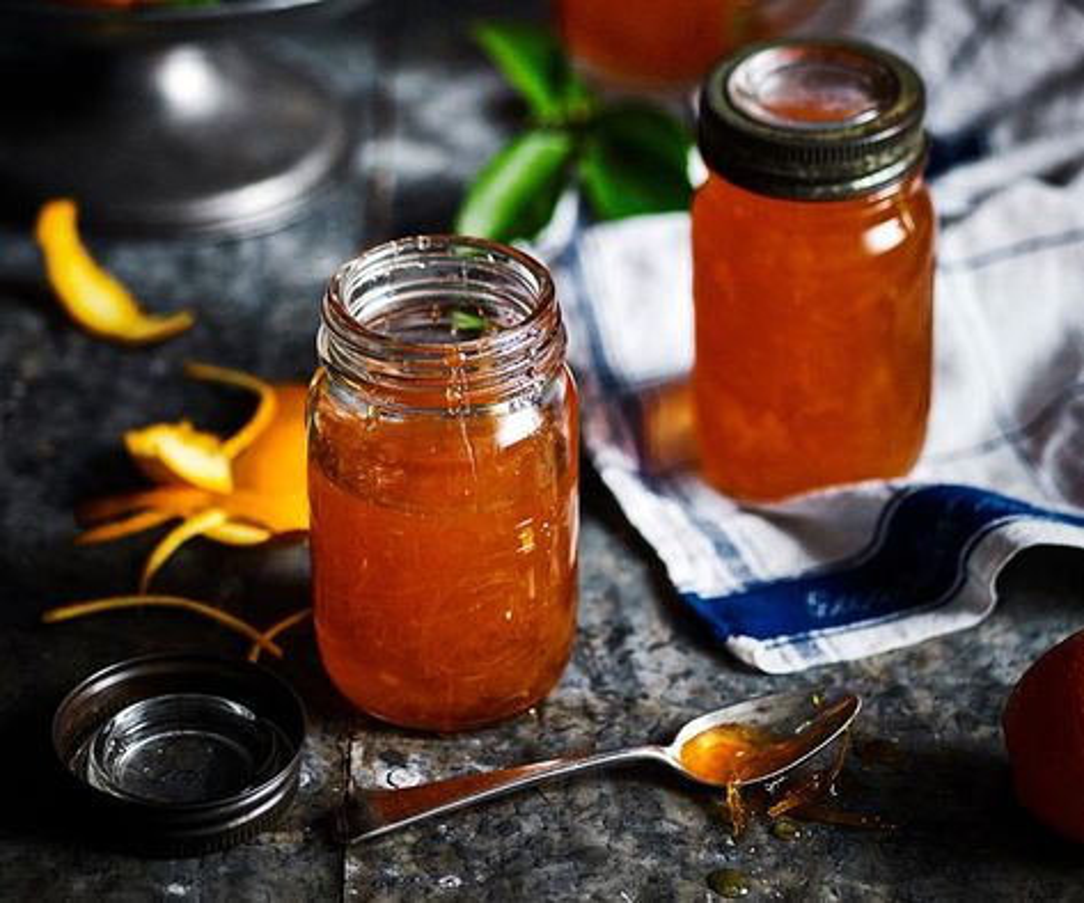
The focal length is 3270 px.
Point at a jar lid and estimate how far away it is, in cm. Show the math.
Location: (179, 752)
Edge pixels: (58, 755), (301, 748)
Apparent size = sqrt((301 - 58)^2 + (755 - 748)^2) = 243 px
True size: about 6.9 cm
Distance = focal length * true size / apparent size = 3270 * 6.9 / 243 = 92.9 cm
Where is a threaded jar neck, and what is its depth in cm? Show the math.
Location: (443, 324)
Edge pixels: (321, 319), (562, 326)
Apparent size = sqrt((562 - 321)^2 + (326 - 319)^2) = 241 px
True size: about 6.8 cm
Distance = focal length * true size / apparent size = 3270 * 6.8 / 241 = 92.3 cm
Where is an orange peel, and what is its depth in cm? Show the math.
Location: (163, 603)
Edge pixels: (44, 613), (273, 640)
Apparent size = sqrt((273 - 44)^2 + (640 - 613)^2) = 231 px
True size: about 7.0 cm
Distance = focal length * true size / apparent size = 3270 * 7.0 / 231 = 99.1 cm
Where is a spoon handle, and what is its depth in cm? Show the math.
Location: (464, 791)
Edge pixels: (335, 821), (661, 748)
Apparent size = sqrt((661 - 335)^2 + (821 - 748)^2) = 334 px
True size: about 9.2 cm
Distance = focal length * true size / apparent size = 3270 * 9.2 / 334 = 90.1 cm
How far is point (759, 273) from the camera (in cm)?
99.9
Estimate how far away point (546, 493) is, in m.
0.922
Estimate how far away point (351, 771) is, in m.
0.933
